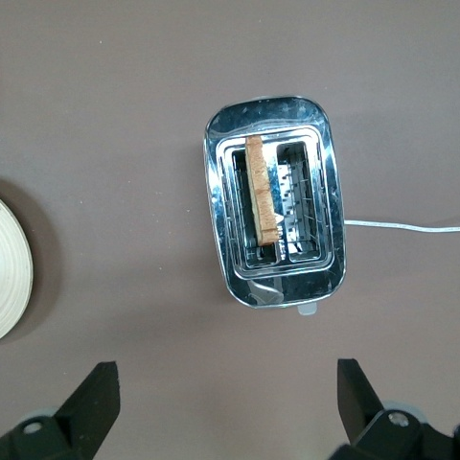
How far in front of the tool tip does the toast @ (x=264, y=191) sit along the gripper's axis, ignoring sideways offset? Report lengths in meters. 0.244 m along the approach axis.
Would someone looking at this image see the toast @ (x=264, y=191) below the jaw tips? No.
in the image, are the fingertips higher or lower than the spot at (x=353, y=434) In the image, the fingertips appear higher than the spot at (x=353, y=434).
